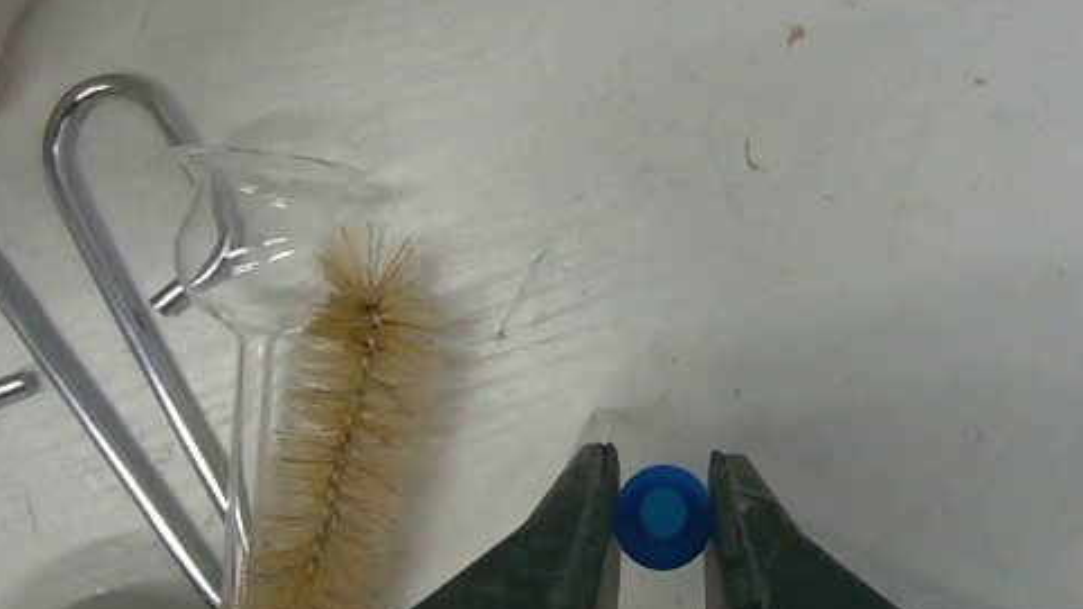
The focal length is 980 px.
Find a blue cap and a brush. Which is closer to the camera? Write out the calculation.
Blue cap: at (666, 508), depth ≈ 12.3 cm
Brush: at (362, 376), depth ≈ 19.2 cm
Depths: 12.3 < 19.2
Answer: blue cap
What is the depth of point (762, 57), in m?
0.214
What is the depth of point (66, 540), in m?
0.199
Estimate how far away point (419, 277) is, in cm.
20.6
